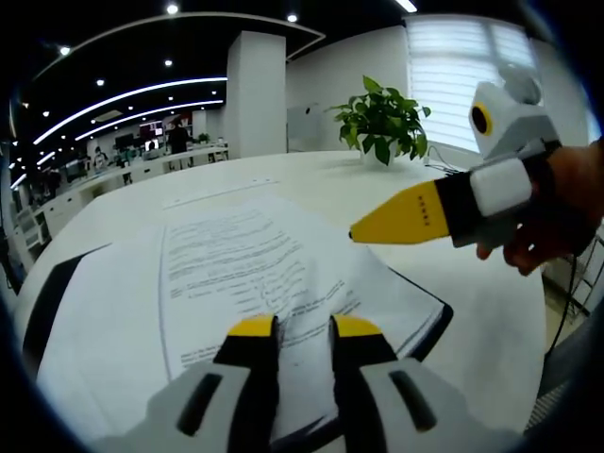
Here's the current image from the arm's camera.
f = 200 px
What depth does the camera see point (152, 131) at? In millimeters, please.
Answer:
About 3225 mm
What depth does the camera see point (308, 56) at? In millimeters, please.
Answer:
About 2705 mm
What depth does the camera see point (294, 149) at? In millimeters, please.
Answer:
About 3532 mm
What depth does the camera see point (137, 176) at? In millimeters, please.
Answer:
About 1506 mm
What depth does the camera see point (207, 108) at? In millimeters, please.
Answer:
About 5237 mm
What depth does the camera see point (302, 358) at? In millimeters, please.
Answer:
About 93 mm
